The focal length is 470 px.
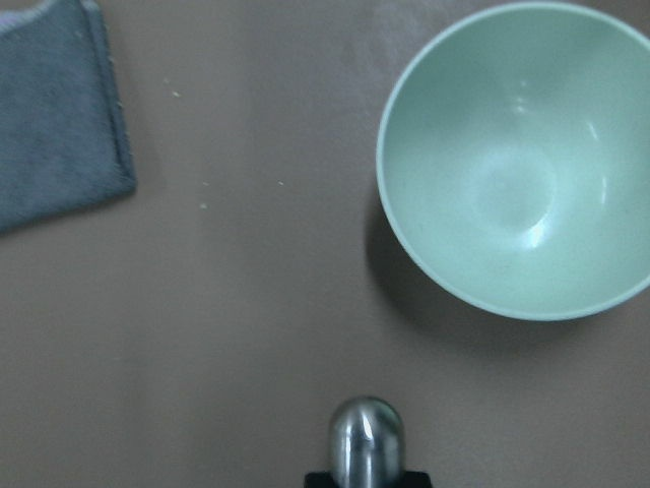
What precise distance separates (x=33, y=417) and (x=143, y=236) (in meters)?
0.122

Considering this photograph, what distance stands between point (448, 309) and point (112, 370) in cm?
19.0

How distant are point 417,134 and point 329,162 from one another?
5.3cm

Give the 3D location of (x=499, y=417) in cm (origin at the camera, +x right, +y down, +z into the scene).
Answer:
(8.9, 9.0, 24.2)

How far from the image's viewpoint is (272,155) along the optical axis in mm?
264

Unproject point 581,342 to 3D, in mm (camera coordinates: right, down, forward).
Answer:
(131, 51, 241)

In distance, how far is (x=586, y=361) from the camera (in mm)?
240

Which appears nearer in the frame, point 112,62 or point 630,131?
point 630,131

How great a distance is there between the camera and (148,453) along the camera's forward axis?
0.854 feet

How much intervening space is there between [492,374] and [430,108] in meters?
0.139

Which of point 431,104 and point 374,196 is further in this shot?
point 374,196

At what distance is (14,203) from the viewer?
0.267 metres

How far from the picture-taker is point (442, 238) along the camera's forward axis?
231mm

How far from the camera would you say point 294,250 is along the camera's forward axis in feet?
0.850

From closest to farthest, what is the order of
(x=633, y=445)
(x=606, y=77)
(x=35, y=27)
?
(x=606, y=77) → (x=633, y=445) → (x=35, y=27)

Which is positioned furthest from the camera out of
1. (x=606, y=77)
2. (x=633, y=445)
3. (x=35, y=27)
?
(x=35, y=27)

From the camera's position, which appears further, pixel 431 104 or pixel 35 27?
pixel 35 27

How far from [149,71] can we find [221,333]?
6.20 inches

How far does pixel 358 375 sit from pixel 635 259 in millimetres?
141

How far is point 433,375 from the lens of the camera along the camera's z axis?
0.247 metres

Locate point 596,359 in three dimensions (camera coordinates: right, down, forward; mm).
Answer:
(138, 60, 239)

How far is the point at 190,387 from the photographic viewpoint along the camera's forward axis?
0.260 metres

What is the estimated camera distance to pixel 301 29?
267 mm
